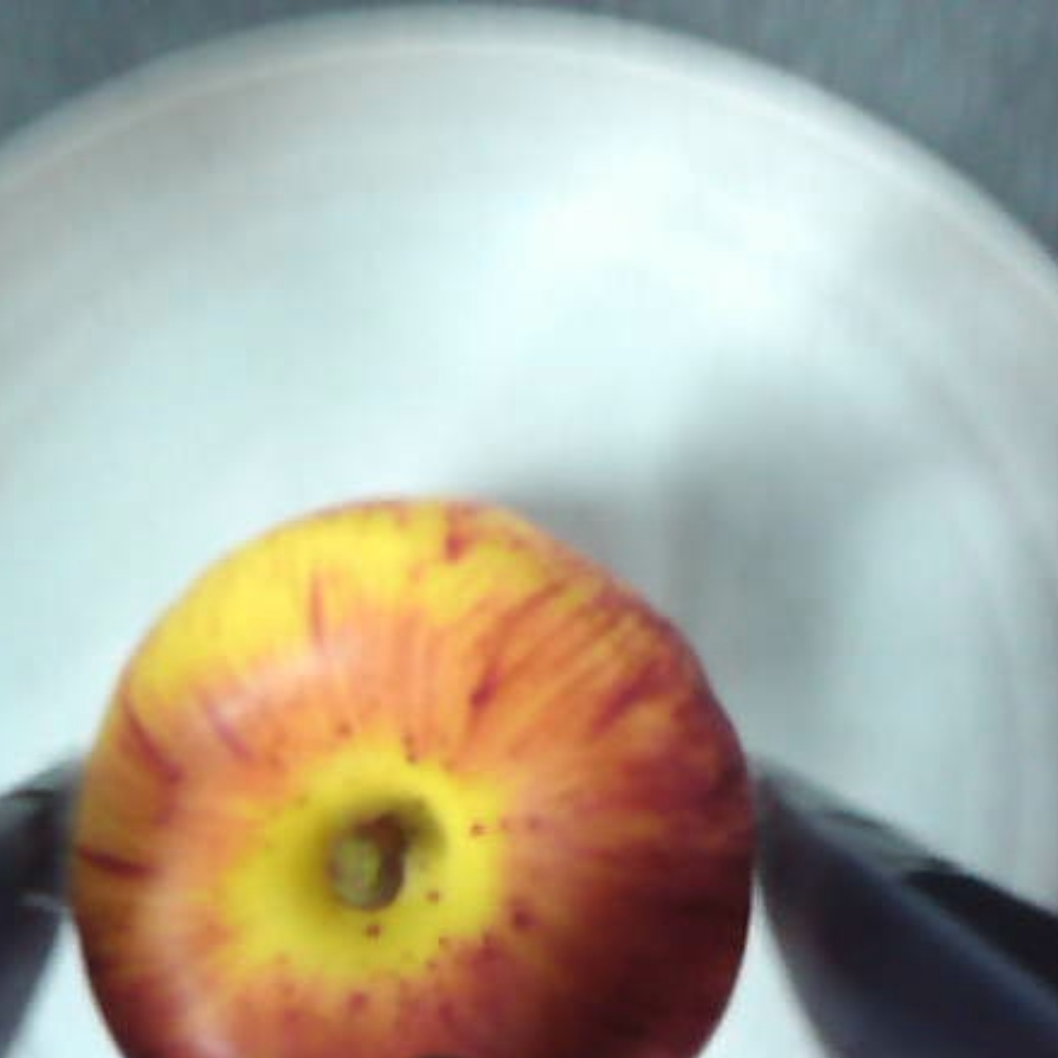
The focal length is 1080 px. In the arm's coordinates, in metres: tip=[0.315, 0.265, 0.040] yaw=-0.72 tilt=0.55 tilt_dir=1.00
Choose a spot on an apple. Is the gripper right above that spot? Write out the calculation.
Apple: pixel (413, 953)
Going straight down, the gripper lands at: (418, 784)
Gap right in the image ≈ 0.003 m
Gap up in the image ≈ -0.014 m
Image right, in the arm's axes = (cos(yaw), sin(yaw)) = (cos(-0.72), sin(-0.72)) = (0.752, -0.659)
Image up, in the arm's axes = (-sin(yaw), cos(yaw)) = (0.659, 0.752)
Move = gap right * image right + gap up * image up = 0.003 * (0.752, -0.659) + (-0.014) * (0.659, 0.752) = (-0.007, -0.013) m
Goal = tip + move = (0.315, 0.265) + (-0.007, -0.013) = (0.308, 0.252) m
Distance to move = sqrt((-0.007)^2 + (-0.013)^2) = 0.015 m
Lined up (within 0.02 m)? 0.015 < 0.02, so yes
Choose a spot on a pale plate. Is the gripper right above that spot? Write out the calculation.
Pale plate: pixel (835, 435)
Going straight down, the gripper lands at: (418, 784)
Gap right in the image ≈ 0.059 m
Gap up in the image ≈ 0.051 m
Image right, in the arm's axes = (cos(yaw), sin(yaw)) = (cos(-0.72), sin(-0.72)) = (0.752, -0.659)
Image up, in the arm's axes = (-sin(yaw), cos(yaw)) = (0.659, 0.752)
Move = gap right * image right + gap up * image up = 0.059 * (0.752, -0.659) + 0.051 * (0.659, 0.752) = (0.078, -0.001) m
Goal = tip + move = (0.315, 0.265) + (0.078, -0.001) = (0.393, 0.264) m
Distance to move = sqrt(0.078^2 + (-0.001)^2) = 0.078 m
Lined up (within 0.02 m)? 0.078 >= 0.02, so no
